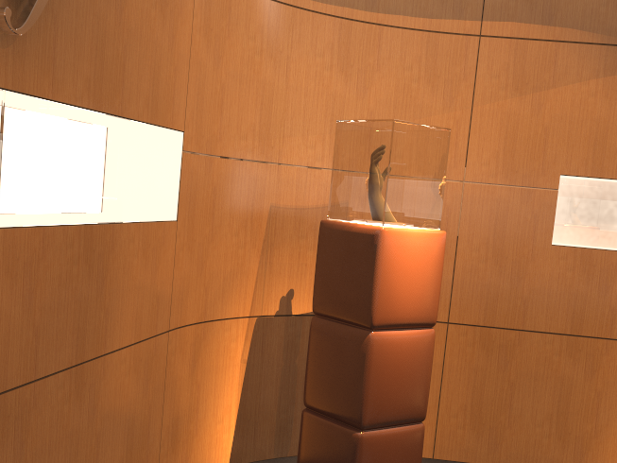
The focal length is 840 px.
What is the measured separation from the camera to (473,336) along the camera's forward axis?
16.4 feet

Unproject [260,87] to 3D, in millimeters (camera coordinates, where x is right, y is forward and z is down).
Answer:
(-252, 4387, -746)

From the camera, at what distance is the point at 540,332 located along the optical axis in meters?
4.98

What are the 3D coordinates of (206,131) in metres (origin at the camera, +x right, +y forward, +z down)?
(-0.49, 4.03, -0.48)

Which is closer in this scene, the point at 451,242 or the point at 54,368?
the point at 54,368

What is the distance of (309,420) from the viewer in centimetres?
423

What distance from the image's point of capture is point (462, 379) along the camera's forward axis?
16.4ft

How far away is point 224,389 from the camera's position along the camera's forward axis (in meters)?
4.40

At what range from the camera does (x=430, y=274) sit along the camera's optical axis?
13.6ft

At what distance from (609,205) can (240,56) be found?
90.6 inches

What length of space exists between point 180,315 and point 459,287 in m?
1.81

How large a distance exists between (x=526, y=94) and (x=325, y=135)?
1.19 meters

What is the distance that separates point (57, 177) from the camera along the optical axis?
274 centimetres

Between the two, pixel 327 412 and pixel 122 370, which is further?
pixel 327 412

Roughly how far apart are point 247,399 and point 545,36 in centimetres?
265

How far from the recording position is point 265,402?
465 centimetres

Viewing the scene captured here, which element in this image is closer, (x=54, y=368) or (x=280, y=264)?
(x=54, y=368)

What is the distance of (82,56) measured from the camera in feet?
9.29

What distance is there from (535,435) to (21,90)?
147 inches

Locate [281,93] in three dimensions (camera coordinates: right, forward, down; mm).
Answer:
(-148, 4504, -735)

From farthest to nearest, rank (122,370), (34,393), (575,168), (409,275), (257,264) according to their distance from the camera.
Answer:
1. (575,168)
2. (257,264)
3. (409,275)
4. (122,370)
5. (34,393)

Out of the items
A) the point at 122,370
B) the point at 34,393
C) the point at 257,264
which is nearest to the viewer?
the point at 34,393

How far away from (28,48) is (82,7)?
14.5 inches
